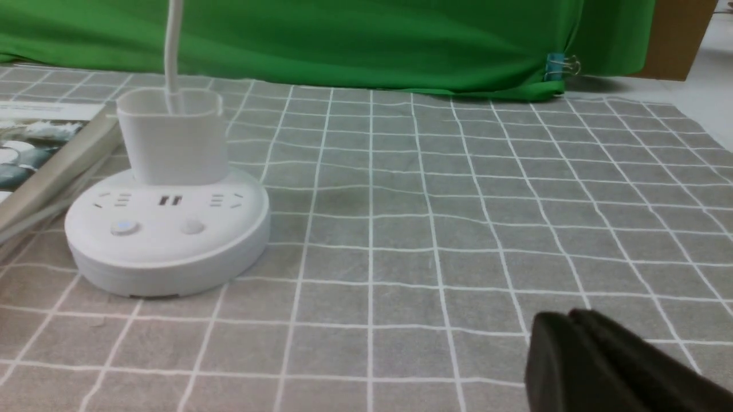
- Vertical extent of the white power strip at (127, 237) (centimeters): 3.4
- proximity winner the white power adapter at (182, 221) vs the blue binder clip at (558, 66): white power adapter
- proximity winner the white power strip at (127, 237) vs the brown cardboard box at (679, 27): white power strip
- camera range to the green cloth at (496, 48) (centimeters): 62.6
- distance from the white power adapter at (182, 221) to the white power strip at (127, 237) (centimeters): 3.4
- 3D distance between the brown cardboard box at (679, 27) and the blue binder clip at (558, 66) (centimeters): 20.7
